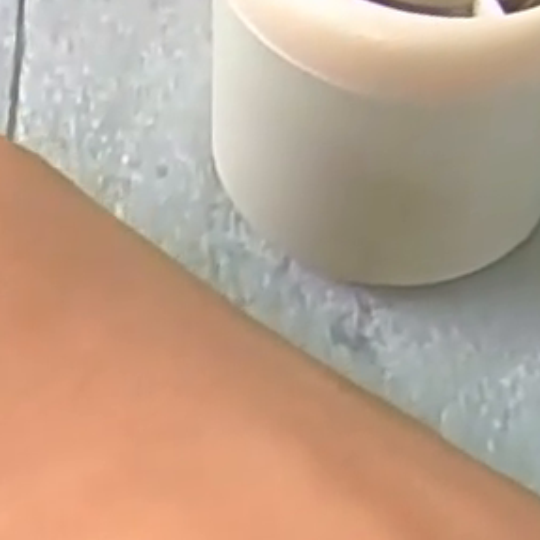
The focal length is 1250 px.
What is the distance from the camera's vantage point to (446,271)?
190 mm

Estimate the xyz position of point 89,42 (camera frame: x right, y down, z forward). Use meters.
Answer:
(-0.031, -0.040, 0.214)

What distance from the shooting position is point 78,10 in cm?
21.9

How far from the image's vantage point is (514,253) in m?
0.196

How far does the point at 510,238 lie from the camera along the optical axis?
19.2cm

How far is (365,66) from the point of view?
5.92 inches

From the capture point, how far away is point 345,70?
0.151 metres

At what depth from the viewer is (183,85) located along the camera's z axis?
0.686ft

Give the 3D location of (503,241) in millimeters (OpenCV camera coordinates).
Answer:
(35, -4, 192)

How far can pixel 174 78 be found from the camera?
0.689ft

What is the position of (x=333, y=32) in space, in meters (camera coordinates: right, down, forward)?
(0.008, -0.028, 0.149)

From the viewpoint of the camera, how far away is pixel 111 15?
0.218m
